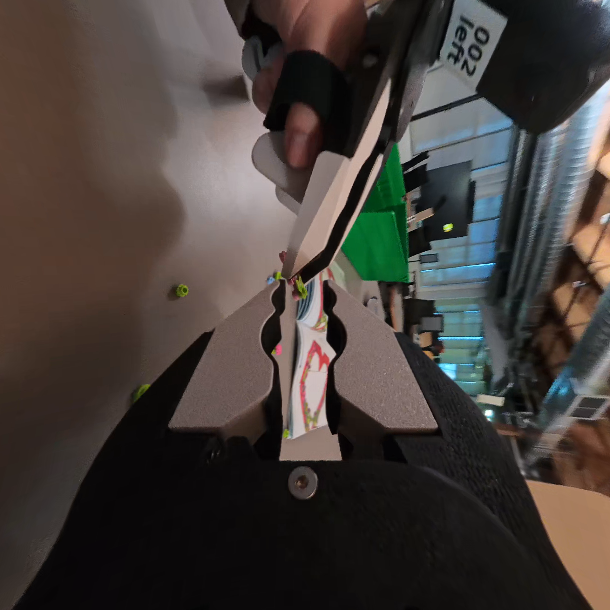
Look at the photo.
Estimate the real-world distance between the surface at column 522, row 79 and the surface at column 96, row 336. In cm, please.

From the surface at column 522, row 79 to the surface at column 96, row 336 it is 24.1 centimetres.

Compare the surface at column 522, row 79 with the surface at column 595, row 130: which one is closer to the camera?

Between the surface at column 522, row 79 and the surface at column 595, row 130, the one more in the foreground is the surface at column 522, row 79.

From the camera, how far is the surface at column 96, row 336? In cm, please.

The range from the camera to the surface at column 96, row 336 is 11.7 centimetres.

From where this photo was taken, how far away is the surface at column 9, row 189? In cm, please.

The estimated depth of the surface at column 9, row 189 from the camera is 9.5 centimetres.

